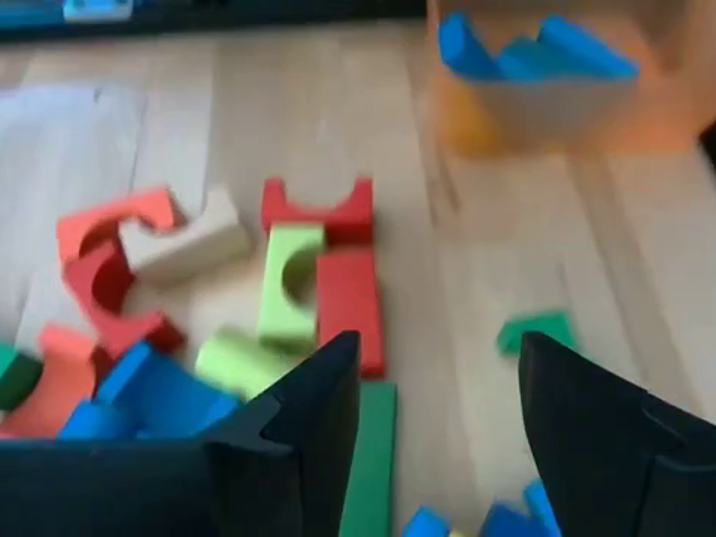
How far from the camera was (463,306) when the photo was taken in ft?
0.86

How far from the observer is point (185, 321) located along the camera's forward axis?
0.27 metres

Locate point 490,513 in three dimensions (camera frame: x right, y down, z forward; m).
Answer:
(0.059, 0.109, 0.209)

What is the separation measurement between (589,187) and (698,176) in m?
0.07

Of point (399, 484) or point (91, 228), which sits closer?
point (399, 484)

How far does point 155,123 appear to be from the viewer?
33.8 cm

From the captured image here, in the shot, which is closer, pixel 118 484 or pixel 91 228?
pixel 118 484

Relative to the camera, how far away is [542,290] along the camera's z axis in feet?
0.87

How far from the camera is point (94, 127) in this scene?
1.109 ft

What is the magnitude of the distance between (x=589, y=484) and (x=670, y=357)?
0.708 ft

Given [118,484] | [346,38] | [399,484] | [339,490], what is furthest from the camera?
[346,38]

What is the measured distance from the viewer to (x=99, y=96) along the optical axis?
0.35 metres

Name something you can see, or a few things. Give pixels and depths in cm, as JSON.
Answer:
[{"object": "green bar", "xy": [376, 457], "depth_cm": 21.5}, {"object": "red bar", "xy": [346, 305], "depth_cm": 23.4}, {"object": "lime arch", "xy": [291, 276], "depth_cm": 25.8}]

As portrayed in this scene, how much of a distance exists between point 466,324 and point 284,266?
10.1 centimetres

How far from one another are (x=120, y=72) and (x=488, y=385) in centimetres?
33.9

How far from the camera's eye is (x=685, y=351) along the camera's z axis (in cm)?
24.5

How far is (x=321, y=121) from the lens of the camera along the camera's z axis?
332 millimetres

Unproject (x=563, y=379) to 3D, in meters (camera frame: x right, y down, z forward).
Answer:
(0.035, 0.019, 0.079)
